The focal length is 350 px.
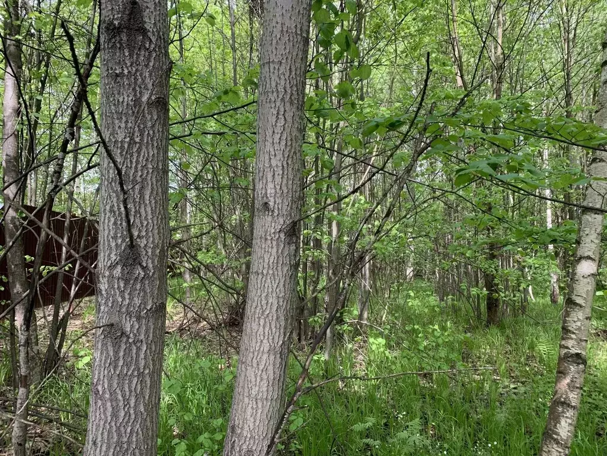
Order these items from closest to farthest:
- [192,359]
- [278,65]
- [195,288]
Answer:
[278,65], [192,359], [195,288]

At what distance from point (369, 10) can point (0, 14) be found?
386cm

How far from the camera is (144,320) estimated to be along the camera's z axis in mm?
1026

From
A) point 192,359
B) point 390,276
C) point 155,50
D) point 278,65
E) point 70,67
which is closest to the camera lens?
point 155,50

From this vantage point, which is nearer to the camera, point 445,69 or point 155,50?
point 155,50

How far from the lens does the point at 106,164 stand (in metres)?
1.02

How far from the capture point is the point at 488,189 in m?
4.39

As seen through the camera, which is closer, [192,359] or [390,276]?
[192,359]

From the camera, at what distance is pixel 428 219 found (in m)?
4.59

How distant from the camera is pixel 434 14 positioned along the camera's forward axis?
17.6ft

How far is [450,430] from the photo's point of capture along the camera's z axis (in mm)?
2949

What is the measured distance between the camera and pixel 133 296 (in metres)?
1.01

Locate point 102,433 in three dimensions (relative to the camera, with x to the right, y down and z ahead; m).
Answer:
(-0.59, 0.60, 1.01)

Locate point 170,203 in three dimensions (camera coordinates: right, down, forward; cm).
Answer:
(-149, -27, 386)

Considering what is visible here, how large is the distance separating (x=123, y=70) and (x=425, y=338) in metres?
5.07

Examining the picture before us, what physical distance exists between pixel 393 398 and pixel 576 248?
217cm

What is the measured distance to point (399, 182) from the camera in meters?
1.09

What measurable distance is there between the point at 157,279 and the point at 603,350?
6.31m

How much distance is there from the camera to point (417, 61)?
213 inches

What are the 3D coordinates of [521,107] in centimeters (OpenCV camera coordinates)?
(108, -59, 170)

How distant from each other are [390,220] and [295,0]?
5.69m

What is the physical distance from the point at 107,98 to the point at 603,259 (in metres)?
6.57
